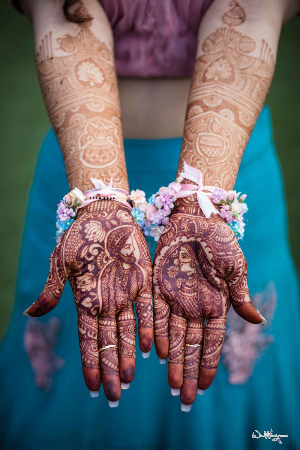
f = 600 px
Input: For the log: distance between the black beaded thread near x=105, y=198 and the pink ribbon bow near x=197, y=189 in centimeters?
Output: 9.0 centimeters
